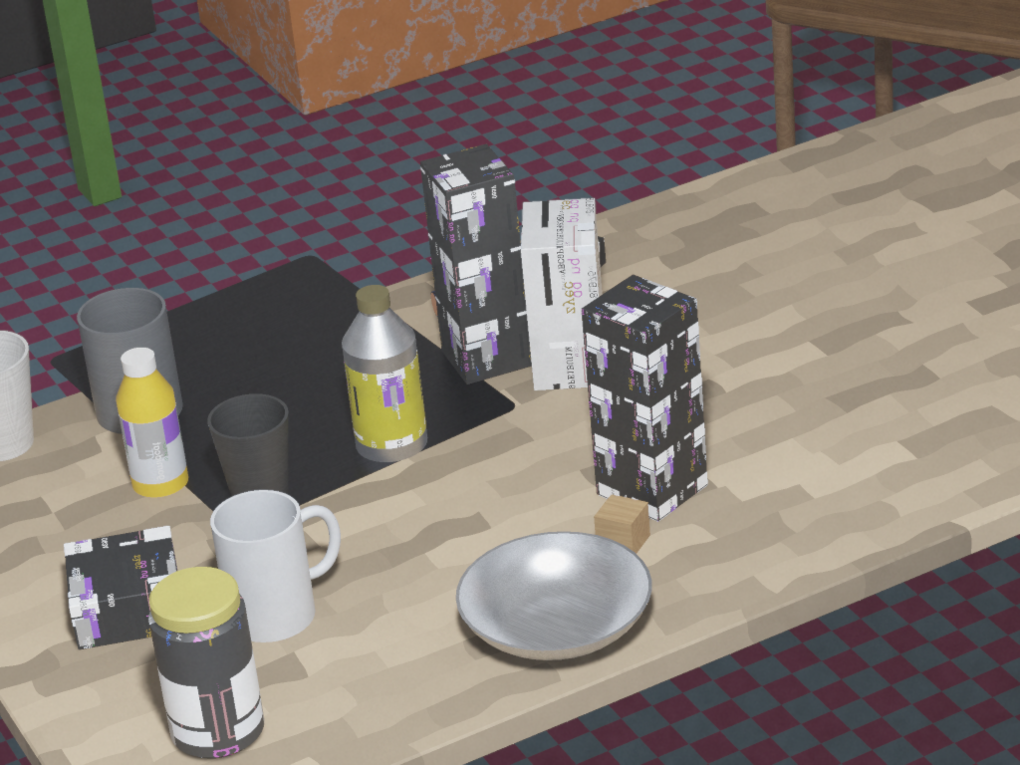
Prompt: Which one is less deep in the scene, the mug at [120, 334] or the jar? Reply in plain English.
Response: The jar is in front.

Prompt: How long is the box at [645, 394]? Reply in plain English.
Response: Maybe 0.2 metres.

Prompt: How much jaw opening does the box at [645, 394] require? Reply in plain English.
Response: Probably around 0.1 metres.

